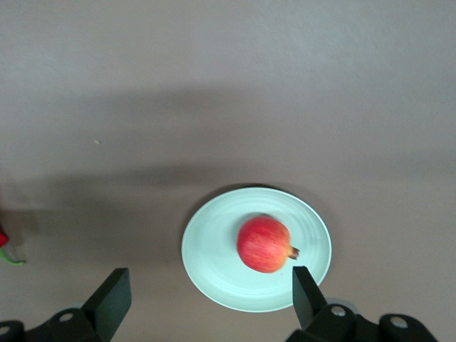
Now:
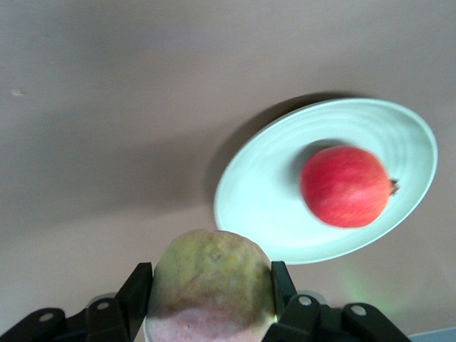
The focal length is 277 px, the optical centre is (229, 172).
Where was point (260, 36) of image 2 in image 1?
[228, 144]
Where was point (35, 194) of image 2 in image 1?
[73, 200]
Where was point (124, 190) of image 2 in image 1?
[128, 213]
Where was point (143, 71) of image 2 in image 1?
[163, 146]
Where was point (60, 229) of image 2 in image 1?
[76, 230]
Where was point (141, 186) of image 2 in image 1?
[139, 213]
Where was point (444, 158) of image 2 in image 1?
[347, 250]
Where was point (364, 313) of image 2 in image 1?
on the gripper
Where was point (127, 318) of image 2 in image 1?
on the gripper
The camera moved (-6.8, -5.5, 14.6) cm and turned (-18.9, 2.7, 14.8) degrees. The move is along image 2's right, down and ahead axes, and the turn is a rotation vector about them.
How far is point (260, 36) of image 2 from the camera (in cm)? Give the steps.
Same point in image 1: (228, 144)
Lens distortion: small
Corrected for the turn = (228, 144) rotated by (18.9, -2.7, -14.8) degrees = (194, 49)
Parallax in x = 194 - 260 = -66 px
Pixels from centre = 194 - 229 = -35 px
Depth = (focal length × move right - pixels from centre × move ahead) / parallax = (277 × (-6.8) - (-35) × 14.6) / (-66) = (-1883.6 - (-511)) / (-66) = -1372.6 / (-66) = 20.8 cm
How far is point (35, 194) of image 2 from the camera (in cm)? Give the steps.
Same point in image 1: (73, 200)
Lens distortion: small
Corrected for the turn = (73, 200) rotated by (18.9, -2.7, -14.8) degrees = (57, 150)
Parallax in y = 150 - 194 = -44 px
Pixels from centre = 150 - 172 = -22 px
Depth = (focal length × move down - pixels from centre × move ahead) / parallax = (277 × (-5.5) - (-22) × 14.6) / (-44) = (-1523.5 - (-321.2)) / (-44) = -1202.3 / (-44) = 27.3 cm
